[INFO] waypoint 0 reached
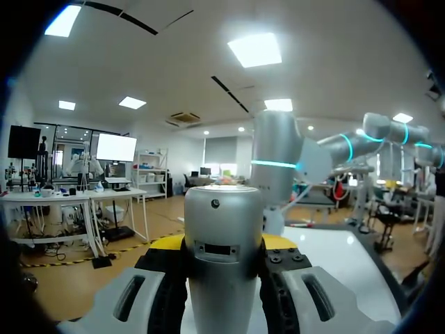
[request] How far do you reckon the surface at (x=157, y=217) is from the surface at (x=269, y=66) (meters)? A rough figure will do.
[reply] 3.5
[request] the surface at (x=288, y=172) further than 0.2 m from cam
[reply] yes
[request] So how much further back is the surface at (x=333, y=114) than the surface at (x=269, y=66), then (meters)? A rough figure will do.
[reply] 1.1
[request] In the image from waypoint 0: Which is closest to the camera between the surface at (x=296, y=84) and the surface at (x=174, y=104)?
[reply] surface at (x=296, y=84)
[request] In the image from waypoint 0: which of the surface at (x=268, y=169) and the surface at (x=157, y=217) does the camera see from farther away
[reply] surface at (x=157, y=217)
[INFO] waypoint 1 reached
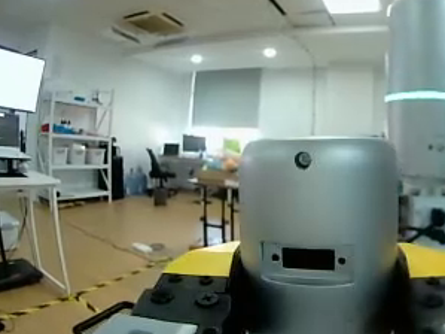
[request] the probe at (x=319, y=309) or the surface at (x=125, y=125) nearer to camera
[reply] probe at (x=319, y=309)
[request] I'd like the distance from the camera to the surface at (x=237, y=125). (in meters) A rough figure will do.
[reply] 5.5
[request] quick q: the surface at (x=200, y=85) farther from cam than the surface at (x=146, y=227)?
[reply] yes
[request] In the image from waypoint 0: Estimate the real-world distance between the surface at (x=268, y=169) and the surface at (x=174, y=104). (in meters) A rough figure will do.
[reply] 3.6
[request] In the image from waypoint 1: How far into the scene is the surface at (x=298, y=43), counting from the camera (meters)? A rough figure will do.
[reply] 4.3
